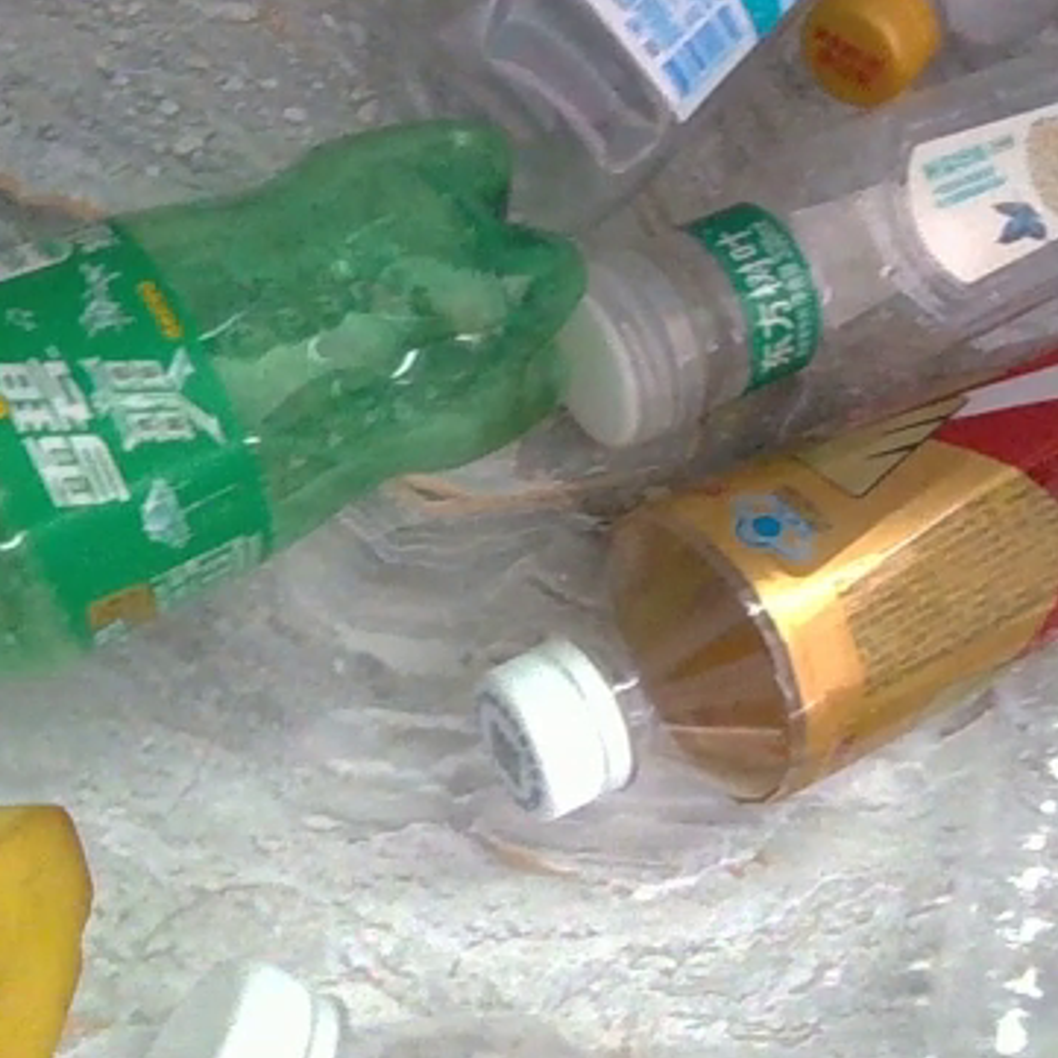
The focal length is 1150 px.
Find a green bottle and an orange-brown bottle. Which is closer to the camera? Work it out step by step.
Green bottle: pixel (36, 444), depth: about 15.0 cm
Orange-brown bottle: pixel (836, 590), depth: about 21.4 cm
Compare the depths: 15.0 < 21.4
Answer: green bottle
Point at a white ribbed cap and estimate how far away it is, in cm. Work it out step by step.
Position in the image: (558, 737)
Edge pixels: (519, 658), (591, 802)
Span in the image = sqrt((591 - 519)^2 + (802 - 658)^2) = 161 px
True span: about 2.9 cm
Distance from the camera = focal length * true span / span in the image = 1150 * 2.9 / 161 = 20.7 cm
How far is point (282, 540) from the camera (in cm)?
18.2
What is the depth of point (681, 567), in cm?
22.0
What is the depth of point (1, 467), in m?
0.15
